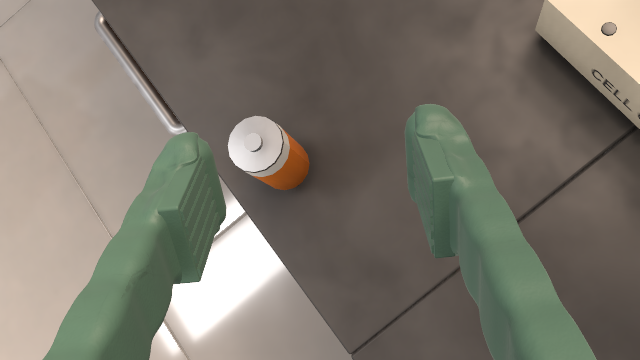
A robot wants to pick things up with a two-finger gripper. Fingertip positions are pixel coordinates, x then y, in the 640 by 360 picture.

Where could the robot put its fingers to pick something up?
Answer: [[246, 197], [303, 118]]

